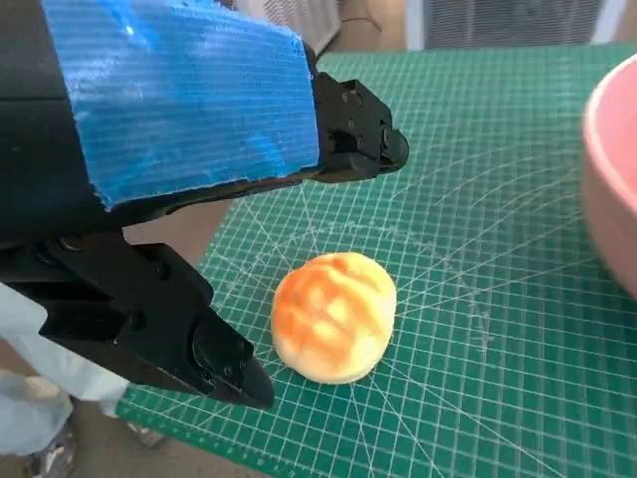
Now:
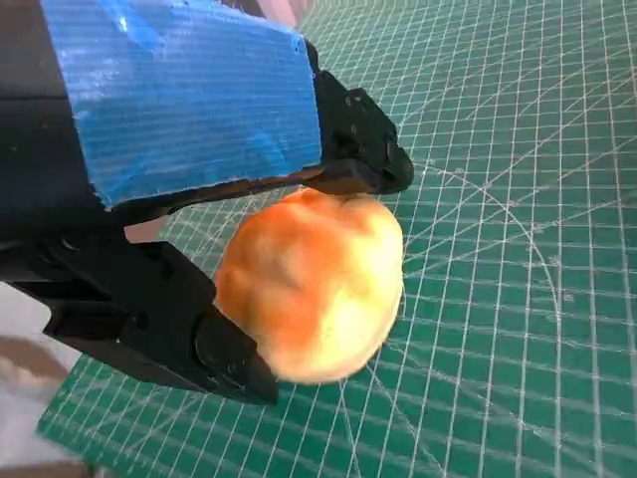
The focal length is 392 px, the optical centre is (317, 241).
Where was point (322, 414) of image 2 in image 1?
[339, 403]
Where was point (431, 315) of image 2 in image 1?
[409, 343]
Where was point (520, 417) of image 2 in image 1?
[459, 408]
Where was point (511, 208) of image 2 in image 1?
[462, 275]
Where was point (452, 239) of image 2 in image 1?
[424, 293]
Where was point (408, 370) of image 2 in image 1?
[394, 378]
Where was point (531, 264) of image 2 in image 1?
[472, 315]
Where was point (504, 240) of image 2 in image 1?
[456, 297]
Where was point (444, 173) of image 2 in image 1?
[420, 244]
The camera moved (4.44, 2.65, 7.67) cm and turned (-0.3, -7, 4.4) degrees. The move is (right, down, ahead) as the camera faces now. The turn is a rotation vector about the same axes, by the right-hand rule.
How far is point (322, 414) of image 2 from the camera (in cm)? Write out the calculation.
In image 1: (339, 403)
Lens distortion: small
With the camera's turn undone = (339, 403) rotated by (0.3, 7, -4.4) degrees = (400, 399)
Parallax in x = 400 - 322 = 78 px
Pixels from centre = 400 - 317 = 83 px
Depth = (focal length × move right - pixels from centre × move ahead) / parallax = (392 × 4.44 - 83 × 7.67) / 78 = (1740.48 - 636.61) / 78 = 1103.87 / 78 = 14.2 cm
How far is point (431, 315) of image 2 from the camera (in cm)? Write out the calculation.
In image 1: (409, 343)
Lens distortion: small
With the camera's turn undone = (409, 343) rotated by (0.3, 7, -4.4) degrees = (469, 335)
Parallax in x = 469 - 431 = 38 px
Pixels from centre = 469 - 317 = 152 px
Depth = (focal length × move right - pixels from centre × move ahead) / parallax = (392 × 4.44 - 152 × 7.67) / 38 = (1740.48 - 1165.84) / 38 = 574.64 / 38 = 15.1 cm
